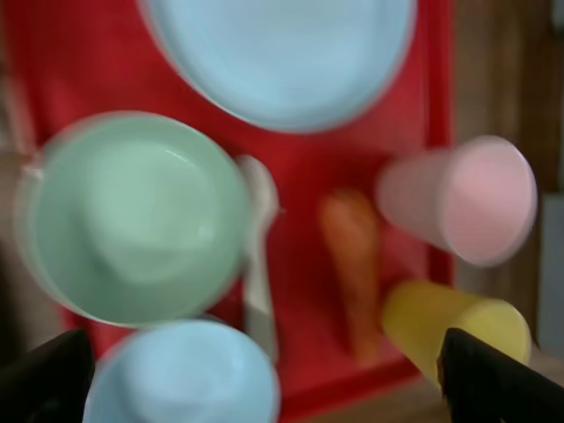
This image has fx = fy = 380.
side-to-side offset of the pink cup at pixel column 455, row 194 from fingertips
I need it in mm. Number only. Positive means right. +111
how far is the white spoon in front of gripper along the direction its pointing
I need it in mm. Number only. 155
Exercise: find the lateral displacement from the fingertips to the yellow cup at pixel column 427, row 309. I need it in mm. Number only. Use signs: + is right. +114
